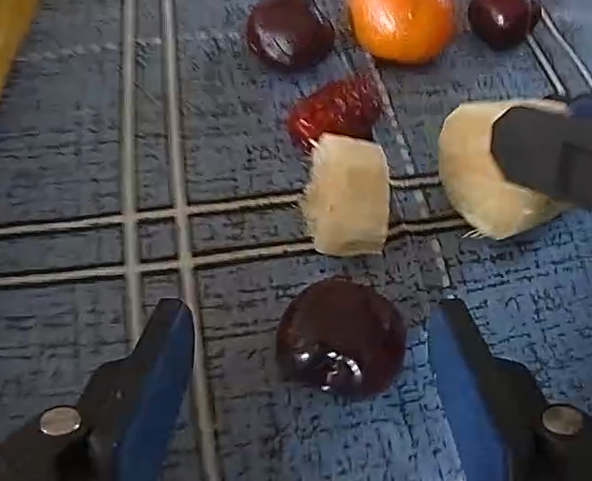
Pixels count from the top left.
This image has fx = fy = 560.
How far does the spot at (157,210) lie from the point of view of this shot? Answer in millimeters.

around 154 millimeters

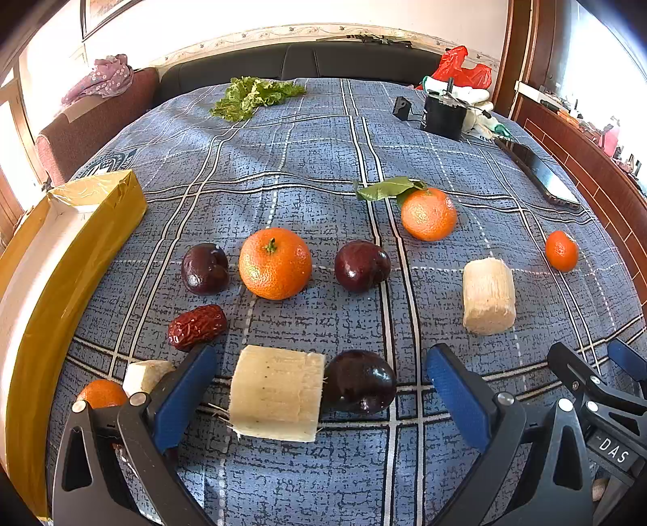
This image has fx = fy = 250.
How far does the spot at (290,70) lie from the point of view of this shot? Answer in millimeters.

around 986 millimeters

